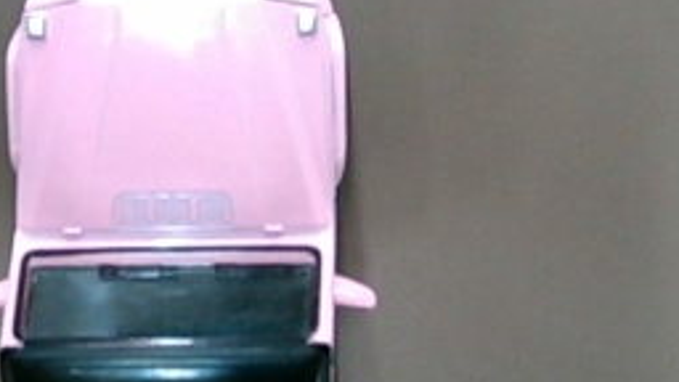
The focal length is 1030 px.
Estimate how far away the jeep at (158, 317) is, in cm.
13.8
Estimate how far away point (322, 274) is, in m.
0.141
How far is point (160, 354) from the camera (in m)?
0.131
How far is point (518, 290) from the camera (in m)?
0.187
